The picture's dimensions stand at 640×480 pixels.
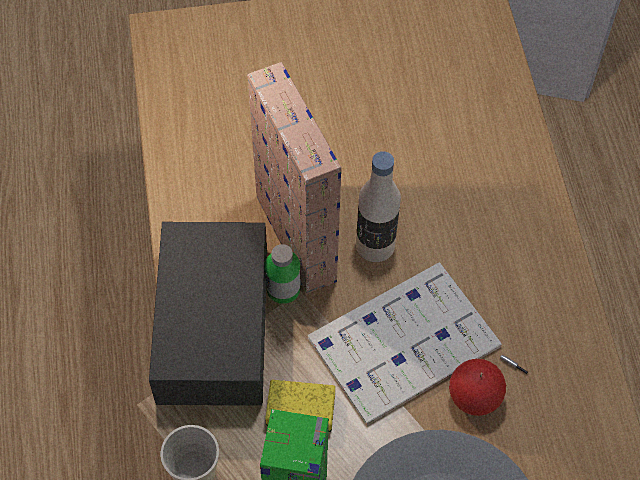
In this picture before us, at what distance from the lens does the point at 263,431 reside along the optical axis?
5.536 feet

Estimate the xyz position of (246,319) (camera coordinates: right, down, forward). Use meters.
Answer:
(-0.103, 0.111, 1.679)

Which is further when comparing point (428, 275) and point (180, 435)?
point (428, 275)

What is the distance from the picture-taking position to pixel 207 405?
1.706m

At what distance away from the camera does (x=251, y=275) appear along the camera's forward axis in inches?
67.47

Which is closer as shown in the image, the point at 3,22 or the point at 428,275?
the point at 428,275

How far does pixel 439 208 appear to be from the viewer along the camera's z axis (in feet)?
6.152

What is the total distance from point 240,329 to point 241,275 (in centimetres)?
8.5

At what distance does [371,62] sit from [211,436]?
2.428 feet

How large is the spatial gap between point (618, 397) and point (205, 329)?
596 millimetres

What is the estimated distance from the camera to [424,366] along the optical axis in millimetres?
1728

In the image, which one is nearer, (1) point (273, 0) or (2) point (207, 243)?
(2) point (207, 243)

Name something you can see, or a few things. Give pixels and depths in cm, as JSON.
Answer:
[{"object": "bottle", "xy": [282, 274], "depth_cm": 172.0}, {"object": "box", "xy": [295, 175], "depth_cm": 157.3}]

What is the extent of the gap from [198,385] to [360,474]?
0.252m

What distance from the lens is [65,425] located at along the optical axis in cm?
233.3

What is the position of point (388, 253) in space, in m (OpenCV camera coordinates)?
(0.103, 0.020, 1.816)

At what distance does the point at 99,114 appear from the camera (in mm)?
2708

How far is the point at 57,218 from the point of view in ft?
8.430
